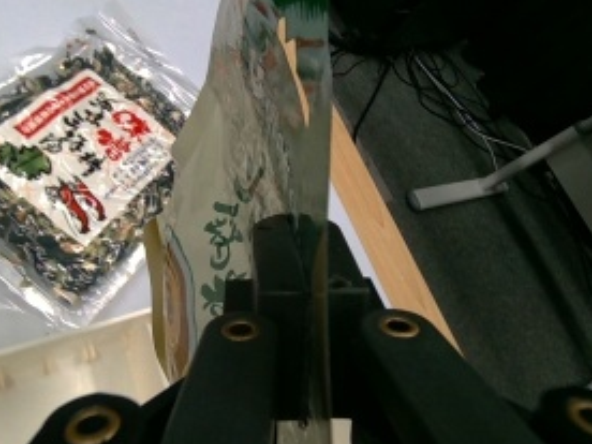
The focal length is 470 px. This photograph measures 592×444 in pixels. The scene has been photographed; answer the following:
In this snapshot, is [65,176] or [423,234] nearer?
[65,176]

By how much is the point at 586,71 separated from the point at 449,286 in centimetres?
96.2

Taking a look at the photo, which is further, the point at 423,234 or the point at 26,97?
the point at 423,234

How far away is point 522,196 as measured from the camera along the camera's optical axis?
1914 millimetres

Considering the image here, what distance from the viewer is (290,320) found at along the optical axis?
77 mm

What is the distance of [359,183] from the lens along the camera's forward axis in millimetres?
499

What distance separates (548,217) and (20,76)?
2013mm

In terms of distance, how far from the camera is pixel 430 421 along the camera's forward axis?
0.176 feet

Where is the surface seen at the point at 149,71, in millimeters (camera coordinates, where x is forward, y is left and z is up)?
(389, 126, 129)

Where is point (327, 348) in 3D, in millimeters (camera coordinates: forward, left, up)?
(75, -5, -20)

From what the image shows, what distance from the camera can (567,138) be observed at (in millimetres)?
1490

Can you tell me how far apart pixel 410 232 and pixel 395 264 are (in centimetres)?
106.6

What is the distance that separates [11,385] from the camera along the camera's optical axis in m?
0.254

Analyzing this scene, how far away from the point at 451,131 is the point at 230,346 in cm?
192.4

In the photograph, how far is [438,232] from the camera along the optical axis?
1576mm

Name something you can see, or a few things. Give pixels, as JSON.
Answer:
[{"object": "pouch", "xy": [249, 166]}]

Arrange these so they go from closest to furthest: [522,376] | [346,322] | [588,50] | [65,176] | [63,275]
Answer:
[346,322]
[63,275]
[65,176]
[522,376]
[588,50]

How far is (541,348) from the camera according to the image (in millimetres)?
1592
